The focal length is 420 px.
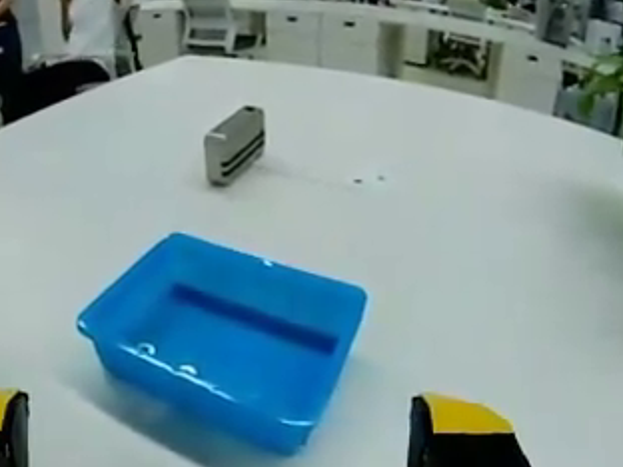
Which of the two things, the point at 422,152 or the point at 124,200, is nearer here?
the point at 124,200

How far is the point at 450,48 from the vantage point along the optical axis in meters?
4.19

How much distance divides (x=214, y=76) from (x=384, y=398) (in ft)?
2.76

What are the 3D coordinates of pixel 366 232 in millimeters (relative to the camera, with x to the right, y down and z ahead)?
(59, 0, 449)

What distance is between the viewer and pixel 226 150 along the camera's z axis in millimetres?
479

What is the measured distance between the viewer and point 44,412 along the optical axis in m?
0.23

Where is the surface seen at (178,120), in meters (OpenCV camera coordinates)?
(-0.225, -0.194, 0.682)

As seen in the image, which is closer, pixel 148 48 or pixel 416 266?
pixel 416 266

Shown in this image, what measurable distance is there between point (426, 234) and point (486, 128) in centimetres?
40.6

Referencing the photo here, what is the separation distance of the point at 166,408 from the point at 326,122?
551mm

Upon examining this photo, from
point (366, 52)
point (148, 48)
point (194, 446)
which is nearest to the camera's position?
point (194, 446)

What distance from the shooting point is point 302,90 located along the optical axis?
0.85 metres

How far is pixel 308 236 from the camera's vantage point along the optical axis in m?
0.43

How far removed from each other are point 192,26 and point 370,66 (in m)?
1.26

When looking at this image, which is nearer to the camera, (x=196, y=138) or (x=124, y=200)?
(x=124, y=200)

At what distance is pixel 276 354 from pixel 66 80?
7.047ft

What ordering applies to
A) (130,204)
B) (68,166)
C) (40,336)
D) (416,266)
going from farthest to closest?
(68,166) → (130,204) → (416,266) → (40,336)

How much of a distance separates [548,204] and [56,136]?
781mm

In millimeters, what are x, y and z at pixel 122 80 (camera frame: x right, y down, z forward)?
(-445, -368, 893)

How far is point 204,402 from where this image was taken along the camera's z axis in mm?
234

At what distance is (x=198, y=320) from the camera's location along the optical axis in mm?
324

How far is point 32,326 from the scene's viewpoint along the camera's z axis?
0.954ft

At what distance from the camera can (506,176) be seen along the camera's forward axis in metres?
0.58
